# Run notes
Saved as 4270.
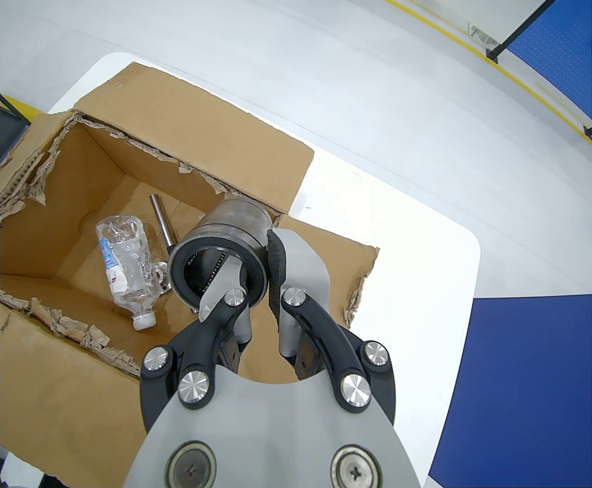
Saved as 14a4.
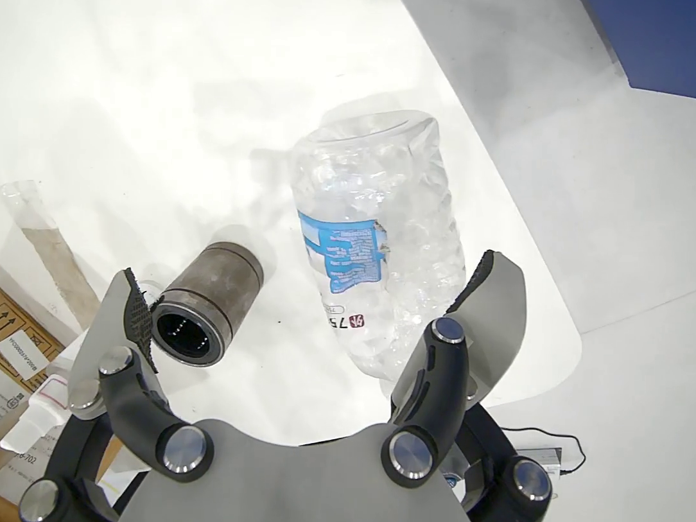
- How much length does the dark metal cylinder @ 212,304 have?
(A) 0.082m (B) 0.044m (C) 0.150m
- (A)
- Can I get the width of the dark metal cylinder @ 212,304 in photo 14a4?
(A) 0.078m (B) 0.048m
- (B)
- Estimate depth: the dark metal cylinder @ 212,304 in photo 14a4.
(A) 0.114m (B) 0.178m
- (B)
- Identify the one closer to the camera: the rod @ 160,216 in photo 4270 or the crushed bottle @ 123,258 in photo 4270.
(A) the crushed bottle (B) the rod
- (A)
